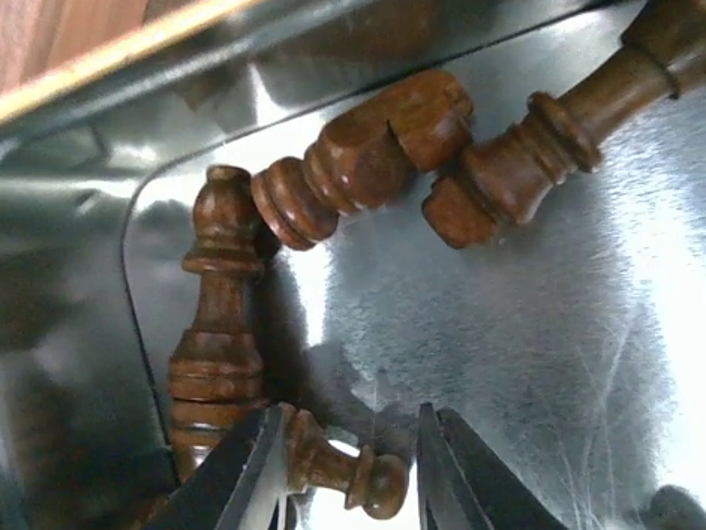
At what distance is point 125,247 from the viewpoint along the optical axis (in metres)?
0.125

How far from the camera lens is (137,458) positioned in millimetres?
116

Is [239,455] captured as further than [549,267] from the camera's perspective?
No

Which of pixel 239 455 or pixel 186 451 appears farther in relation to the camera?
pixel 186 451

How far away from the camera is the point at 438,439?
8.4cm

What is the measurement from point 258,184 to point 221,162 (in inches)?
0.88

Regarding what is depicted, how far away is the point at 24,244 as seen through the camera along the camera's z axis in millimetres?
98

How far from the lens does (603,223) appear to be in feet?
0.332

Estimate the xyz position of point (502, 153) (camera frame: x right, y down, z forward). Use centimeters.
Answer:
(2.3, -1.7, 8.9)

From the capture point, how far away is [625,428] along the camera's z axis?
0.338ft

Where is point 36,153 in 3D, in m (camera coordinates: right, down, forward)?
(-0.046, -0.016, 0.083)

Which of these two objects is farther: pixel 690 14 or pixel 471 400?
pixel 471 400

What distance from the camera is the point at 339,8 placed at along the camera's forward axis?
0.066 m

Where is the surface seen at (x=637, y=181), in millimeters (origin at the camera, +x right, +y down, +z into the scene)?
(48, -14, 99)

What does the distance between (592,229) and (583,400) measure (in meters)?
0.030

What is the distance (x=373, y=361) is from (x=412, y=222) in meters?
0.028

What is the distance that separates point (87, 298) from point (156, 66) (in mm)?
63

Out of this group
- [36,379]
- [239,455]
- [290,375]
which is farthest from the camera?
[290,375]

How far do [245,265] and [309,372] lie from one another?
0.026m

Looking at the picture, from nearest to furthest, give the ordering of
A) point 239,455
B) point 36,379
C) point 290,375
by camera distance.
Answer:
point 239,455 < point 36,379 < point 290,375

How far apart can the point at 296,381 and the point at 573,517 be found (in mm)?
56

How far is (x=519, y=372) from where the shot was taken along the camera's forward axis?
0.107 meters

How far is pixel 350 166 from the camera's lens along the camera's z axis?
0.093 m
